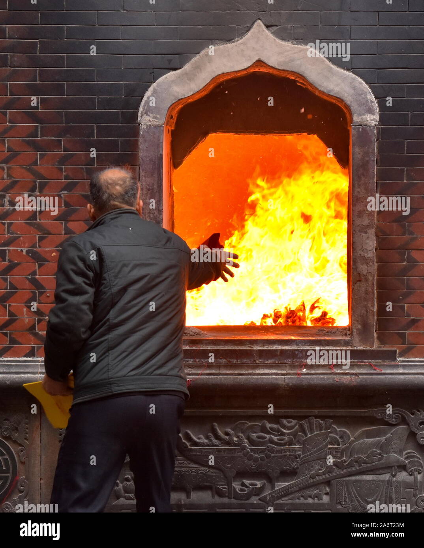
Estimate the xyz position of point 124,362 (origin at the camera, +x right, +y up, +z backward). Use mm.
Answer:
(-401, -405, -2809)

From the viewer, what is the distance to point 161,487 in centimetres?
293

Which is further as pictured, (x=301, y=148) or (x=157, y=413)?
(x=301, y=148)

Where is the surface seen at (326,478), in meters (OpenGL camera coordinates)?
(0.78, -1.40, -4.20)

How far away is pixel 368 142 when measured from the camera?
4.28 meters

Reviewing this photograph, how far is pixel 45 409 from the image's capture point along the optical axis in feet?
10.4

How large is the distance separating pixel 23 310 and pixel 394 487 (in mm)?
2845

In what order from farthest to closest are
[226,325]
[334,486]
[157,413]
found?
[226,325], [334,486], [157,413]

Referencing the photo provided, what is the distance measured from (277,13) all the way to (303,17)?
188 mm

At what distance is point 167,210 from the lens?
14.9ft

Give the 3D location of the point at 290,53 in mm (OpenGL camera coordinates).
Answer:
(554, 1564, -4348)

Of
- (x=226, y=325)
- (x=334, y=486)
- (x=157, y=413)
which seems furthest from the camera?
(x=226, y=325)

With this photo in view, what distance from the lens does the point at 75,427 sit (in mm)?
2824

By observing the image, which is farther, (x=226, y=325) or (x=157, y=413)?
(x=226, y=325)

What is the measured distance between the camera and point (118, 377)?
2783 mm

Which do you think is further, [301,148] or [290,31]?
[301,148]

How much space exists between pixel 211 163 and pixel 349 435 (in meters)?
3.52

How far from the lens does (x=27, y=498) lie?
425 centimetres

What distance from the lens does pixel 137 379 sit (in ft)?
9.20

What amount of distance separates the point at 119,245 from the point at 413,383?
2337 mm

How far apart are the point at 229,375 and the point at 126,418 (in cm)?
146

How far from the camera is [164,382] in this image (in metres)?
2.86

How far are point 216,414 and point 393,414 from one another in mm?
1215
